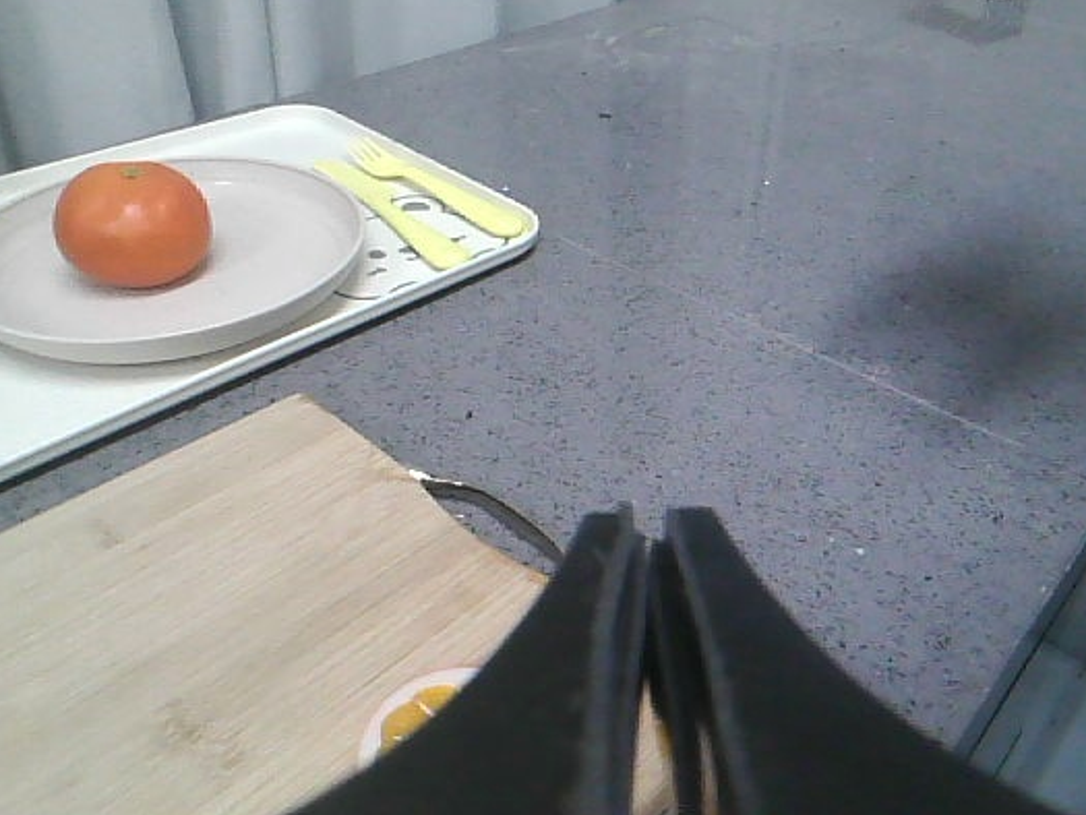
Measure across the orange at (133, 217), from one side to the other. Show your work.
Physical span ~ 6.3 cm
Edges: (133, 162), (133, 286)
Span in pixels = 286 - 162 = 124 px
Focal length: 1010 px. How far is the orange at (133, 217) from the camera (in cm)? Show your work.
Distance = focal length * physical span / span in pixels = 1010 * 6.3 / 124 = 51.3 cm
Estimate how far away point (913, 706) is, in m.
0.346
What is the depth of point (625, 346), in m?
0.518
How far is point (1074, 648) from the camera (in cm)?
136.1
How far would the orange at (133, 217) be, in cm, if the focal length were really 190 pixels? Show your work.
Distance = focal length * physical span / span in pixels = 190 * 6.3 / 124 = 9.7 cm
